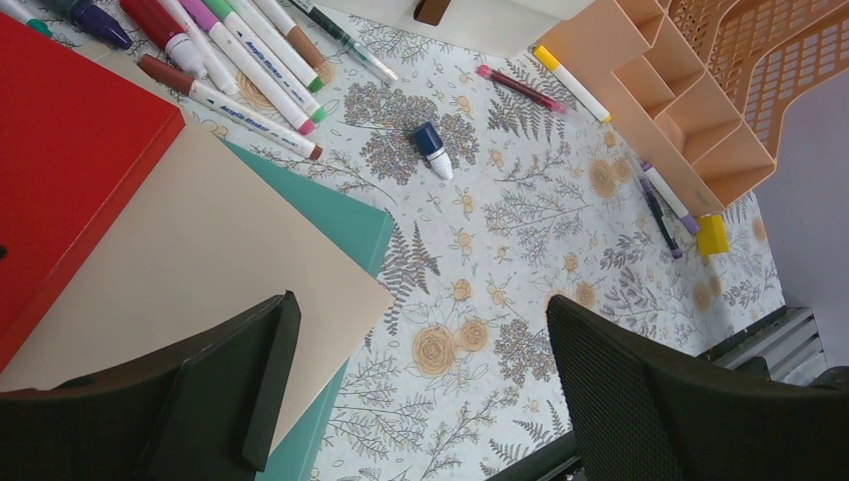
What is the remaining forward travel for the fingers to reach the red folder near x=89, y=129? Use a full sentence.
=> Ignoring sideways offset, the red folder near x=89, y=129 is ahead of the fingertips along the approach axis by 11.2 centimetres.
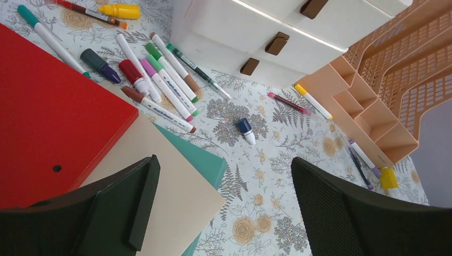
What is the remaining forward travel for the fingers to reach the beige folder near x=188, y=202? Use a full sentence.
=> Ignoring sideways offset, the beige folder near x=188, y=202 is ahead of the fingertips along the approach axis by 4.1 centimetres.
